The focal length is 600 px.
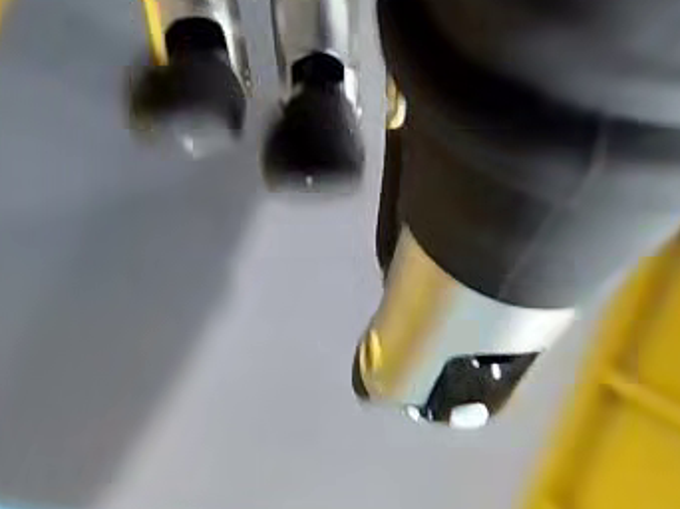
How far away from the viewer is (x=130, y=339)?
789mm

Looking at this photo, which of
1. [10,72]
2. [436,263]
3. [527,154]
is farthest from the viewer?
[10,72]

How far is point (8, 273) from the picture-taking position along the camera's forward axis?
73.6 centimetres

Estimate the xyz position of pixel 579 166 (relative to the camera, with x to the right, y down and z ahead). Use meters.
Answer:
(0.028, -0.010, 0.067)

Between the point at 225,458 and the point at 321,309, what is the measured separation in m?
0.24

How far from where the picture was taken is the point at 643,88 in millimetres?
61

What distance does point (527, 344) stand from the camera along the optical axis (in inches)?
4.46

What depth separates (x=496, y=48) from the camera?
0.07 m

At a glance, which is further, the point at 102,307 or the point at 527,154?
the point at 102,307

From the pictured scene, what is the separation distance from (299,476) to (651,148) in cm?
89.1

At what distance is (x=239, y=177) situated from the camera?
0.80m

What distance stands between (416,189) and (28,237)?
2.440 ft

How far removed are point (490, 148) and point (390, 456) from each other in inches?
36.25

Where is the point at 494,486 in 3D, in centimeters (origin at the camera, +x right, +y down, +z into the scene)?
(26.2, 39.0, 100.1)

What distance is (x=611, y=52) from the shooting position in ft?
0.19

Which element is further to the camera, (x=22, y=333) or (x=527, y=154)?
(x=22, y=333)

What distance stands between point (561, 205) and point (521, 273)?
0.02 metres

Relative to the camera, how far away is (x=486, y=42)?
65 mm

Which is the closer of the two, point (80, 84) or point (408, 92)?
point (408, 92)

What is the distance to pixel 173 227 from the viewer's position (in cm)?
78.4

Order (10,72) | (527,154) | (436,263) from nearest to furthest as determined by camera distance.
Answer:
(527,154)
(436,263)
(10,72)

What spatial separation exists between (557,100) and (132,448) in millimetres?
841

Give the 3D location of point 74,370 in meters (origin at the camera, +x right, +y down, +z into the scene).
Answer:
(-0.321, 0.141, 0.775)
